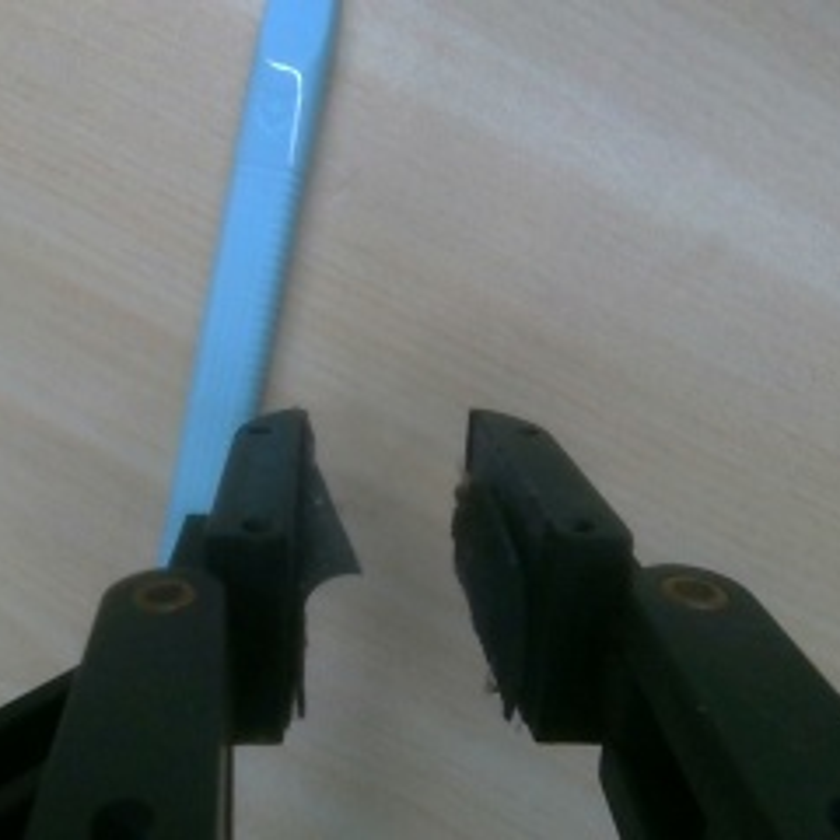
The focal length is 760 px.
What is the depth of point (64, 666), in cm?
15.9
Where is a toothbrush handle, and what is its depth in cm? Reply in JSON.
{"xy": [253, 278], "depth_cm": 13.8}
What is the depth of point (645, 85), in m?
0.128
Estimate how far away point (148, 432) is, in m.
0.149
